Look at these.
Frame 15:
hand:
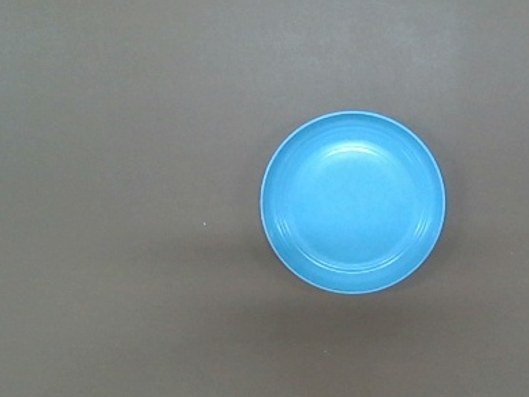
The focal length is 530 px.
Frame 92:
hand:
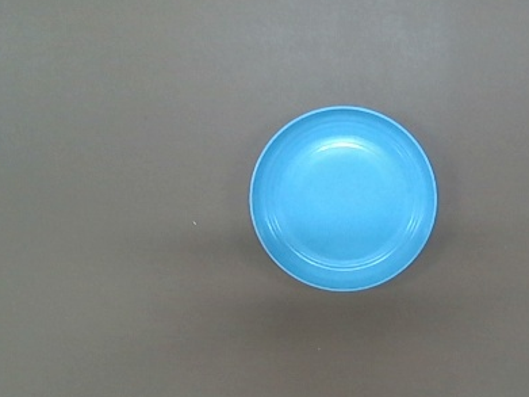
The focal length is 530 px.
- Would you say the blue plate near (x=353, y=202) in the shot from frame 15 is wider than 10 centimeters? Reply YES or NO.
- YES
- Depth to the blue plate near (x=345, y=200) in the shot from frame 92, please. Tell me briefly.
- Looks like 57.0 centimeters.
